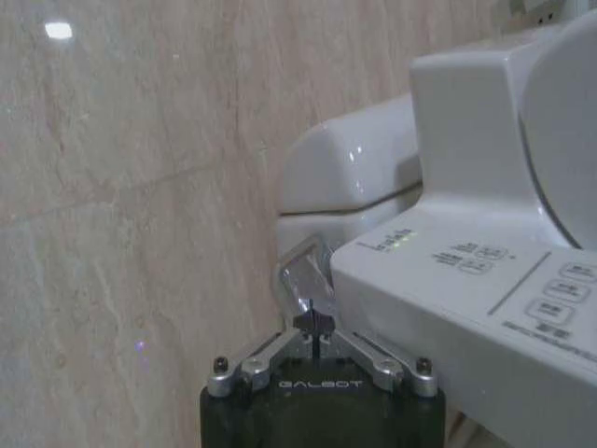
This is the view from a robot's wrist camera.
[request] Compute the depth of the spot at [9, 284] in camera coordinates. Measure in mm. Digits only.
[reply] 269
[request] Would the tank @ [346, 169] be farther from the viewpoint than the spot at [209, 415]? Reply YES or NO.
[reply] YES.
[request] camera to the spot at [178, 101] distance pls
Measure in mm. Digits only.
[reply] 341
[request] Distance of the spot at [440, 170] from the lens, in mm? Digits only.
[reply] 206
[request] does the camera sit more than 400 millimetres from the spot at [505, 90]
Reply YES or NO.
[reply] NO.
